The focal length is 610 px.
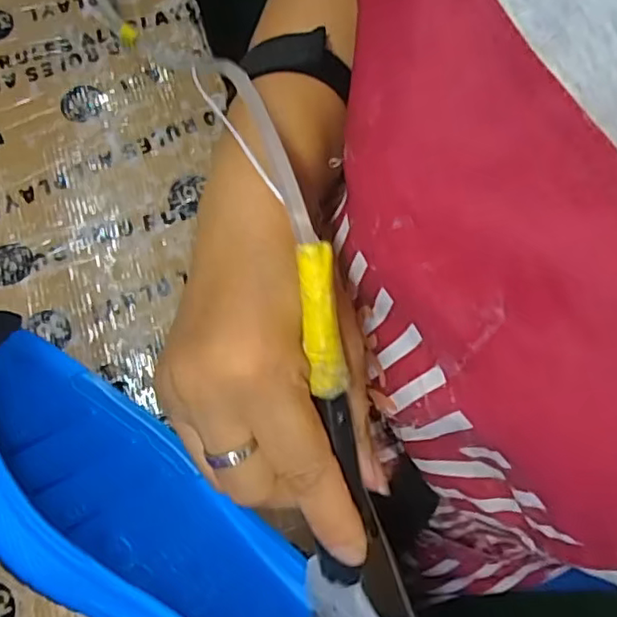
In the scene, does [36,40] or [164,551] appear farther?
[36,40]

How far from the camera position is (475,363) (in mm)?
198

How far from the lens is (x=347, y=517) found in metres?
0.21

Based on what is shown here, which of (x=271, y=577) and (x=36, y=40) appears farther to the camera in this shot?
(x=36, y=40)

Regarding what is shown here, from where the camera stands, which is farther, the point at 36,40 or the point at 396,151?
the point at 36,40

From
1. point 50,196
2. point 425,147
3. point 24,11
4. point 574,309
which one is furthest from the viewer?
point 24,11

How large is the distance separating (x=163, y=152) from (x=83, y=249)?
3.70 inches

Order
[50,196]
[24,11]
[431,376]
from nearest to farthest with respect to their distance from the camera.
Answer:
1. [431,376]
2. [50,196]
3. [24,11]

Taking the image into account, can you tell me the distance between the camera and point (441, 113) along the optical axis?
0.614 ft

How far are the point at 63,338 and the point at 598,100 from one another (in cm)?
34.3

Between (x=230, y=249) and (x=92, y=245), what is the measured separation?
23.8cm

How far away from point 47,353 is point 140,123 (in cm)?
22.8

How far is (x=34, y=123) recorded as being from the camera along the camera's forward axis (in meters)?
0.44

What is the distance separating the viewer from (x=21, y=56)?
0.46 m

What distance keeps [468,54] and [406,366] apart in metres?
0.11

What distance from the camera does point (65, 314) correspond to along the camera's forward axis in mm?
402

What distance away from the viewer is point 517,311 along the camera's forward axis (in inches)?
7.12

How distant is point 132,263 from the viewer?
1.371ft

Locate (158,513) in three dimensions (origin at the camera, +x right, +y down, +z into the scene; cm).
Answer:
(-6.9, 9.2, 27.6)

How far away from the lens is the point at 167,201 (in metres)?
0.43

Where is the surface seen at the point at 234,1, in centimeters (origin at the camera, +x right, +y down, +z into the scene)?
(-10.6, -44.0, 82.7)

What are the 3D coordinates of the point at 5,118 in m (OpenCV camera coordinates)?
(-0.237, -0.149, 0.442)

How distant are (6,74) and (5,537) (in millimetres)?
379
